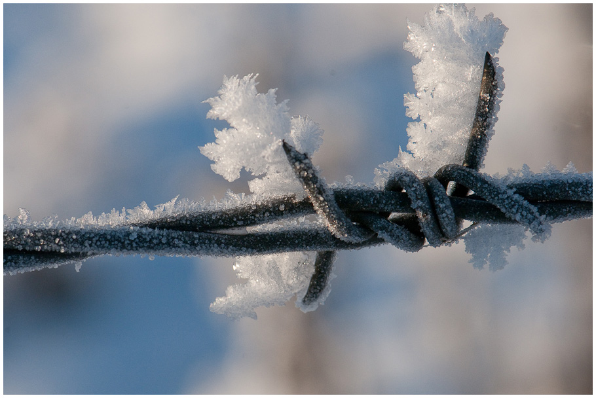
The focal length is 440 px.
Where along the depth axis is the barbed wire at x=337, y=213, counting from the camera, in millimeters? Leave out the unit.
44

